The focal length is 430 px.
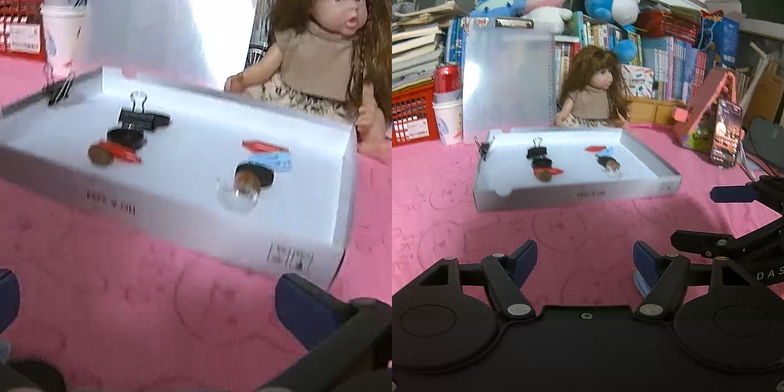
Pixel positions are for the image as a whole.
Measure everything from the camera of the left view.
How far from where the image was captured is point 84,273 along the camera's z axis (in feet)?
0.812

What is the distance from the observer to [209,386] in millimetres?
196

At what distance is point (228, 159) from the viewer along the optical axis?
39.0cm

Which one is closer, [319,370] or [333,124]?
[319,370]

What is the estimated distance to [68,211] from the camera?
0.295m

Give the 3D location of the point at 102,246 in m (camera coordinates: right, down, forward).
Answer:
(-0.059, 0.033, 0.271)

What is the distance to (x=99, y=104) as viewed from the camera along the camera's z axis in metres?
0.468

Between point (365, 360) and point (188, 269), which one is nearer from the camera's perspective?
point (365, 360)

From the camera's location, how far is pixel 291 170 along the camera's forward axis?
388 mm

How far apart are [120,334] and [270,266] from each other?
0.101 metres

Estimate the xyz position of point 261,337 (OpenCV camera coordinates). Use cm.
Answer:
(3.7, 7.8, 22.6)

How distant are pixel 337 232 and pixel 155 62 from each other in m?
0.348

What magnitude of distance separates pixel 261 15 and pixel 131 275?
1.325 feet

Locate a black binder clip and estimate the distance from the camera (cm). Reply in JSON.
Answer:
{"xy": [141, 118], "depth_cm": 40.9}

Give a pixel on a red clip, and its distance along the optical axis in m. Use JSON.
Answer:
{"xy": [124, 153], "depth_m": 0.361}

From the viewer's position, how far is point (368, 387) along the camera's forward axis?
0.059 meters

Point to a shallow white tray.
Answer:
(341, 172)

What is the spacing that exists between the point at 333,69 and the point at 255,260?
302 millimetres

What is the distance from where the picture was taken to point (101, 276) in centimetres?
24.8

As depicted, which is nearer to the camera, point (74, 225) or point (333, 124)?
point (74, 225)
